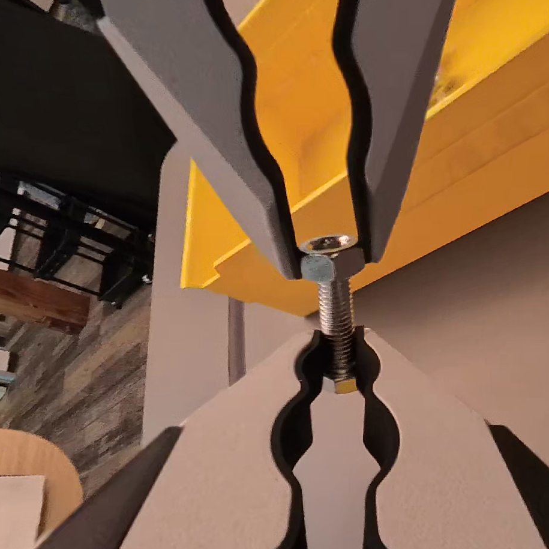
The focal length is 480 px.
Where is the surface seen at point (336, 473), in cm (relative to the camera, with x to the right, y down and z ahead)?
(4.2, 13.3, 30.3)

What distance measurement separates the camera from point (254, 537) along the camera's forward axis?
0.068m

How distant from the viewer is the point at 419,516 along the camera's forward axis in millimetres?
68

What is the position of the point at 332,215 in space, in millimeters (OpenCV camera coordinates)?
(34, -30, 275)

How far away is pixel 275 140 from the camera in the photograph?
1.563 feet

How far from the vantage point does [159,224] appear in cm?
70.3

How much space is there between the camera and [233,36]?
109mm

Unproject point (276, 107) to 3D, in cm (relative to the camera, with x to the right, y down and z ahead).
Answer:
(0.7, -13.9, 46.6)

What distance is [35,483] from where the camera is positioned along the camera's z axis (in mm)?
283

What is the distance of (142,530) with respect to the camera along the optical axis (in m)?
0.071

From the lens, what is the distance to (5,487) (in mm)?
281

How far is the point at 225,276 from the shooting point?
32.6 centimetres
